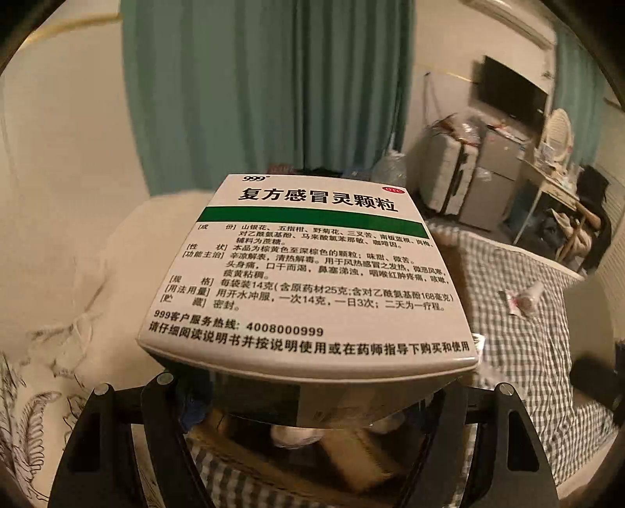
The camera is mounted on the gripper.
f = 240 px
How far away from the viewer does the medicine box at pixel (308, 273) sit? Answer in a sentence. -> The medicine box at pixel (308, 273) lies at roughly 5.3 cm from the camera.
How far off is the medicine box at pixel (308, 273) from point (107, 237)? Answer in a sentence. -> A string stretched from point (107, 237) to the medicine box at pixel (308, 273) would measure 57.9 cm.
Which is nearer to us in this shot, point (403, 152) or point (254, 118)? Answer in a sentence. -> Comparing point (403, 152) and point (254, 118), the smaller distance from the camera belongs to point (254, 118).
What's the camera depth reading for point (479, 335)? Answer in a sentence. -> The scene depth at point (479, 335) is 30.3 cm.
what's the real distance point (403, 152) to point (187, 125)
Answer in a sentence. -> Point (403, 152) and point (187, 125) are 167.9 cm apart.
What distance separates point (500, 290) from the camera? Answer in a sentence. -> The camera sees point (500, 290) at a depth of 35.7 cm.
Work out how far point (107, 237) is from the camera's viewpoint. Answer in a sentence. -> Seen from the camera, point (107, 237) lies at a depth of 41.2 cm.
